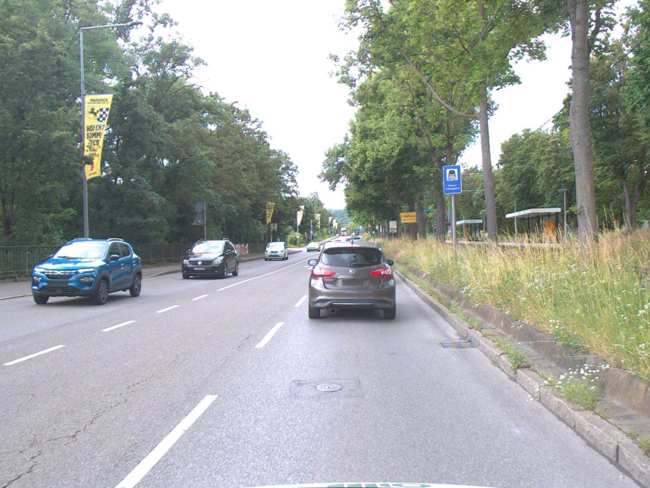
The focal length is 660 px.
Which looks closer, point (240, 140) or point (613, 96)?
point (613, 96)

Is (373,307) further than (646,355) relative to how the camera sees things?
Yes

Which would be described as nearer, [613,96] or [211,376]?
[211,376]

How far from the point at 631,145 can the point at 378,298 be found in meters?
37.1

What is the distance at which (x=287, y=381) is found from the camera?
740 centimetres

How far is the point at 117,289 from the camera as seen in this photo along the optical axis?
16.2 metres

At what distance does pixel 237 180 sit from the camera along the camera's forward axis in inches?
2022

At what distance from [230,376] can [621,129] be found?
40125 mm

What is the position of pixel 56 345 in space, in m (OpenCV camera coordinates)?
(-3.89, 1.41, 9.65)

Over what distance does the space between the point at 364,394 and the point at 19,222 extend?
2173cm

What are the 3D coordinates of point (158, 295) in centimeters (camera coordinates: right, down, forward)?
(-476, 139, 1892)

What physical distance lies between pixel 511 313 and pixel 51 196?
20.6m

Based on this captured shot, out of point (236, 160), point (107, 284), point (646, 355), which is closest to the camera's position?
point (646, 355)

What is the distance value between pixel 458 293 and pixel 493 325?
13.7 ft

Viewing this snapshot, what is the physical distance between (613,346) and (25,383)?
6032mm

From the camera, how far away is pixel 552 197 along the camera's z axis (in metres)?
61.1

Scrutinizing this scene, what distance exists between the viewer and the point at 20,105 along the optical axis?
2527 centimetres

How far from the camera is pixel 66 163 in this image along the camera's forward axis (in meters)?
25.0

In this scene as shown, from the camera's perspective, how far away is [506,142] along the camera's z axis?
71138mm

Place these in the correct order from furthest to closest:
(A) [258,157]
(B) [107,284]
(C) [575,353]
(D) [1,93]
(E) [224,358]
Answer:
(A) [258,157]
(D) [1,93]
(B) [107,284]
(E) [224,358]
(C) [575,353]

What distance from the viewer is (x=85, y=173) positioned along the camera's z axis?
29.2 metres

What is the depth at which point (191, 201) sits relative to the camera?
4053 cm

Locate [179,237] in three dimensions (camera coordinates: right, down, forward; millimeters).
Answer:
(-10626, -467, 48234)
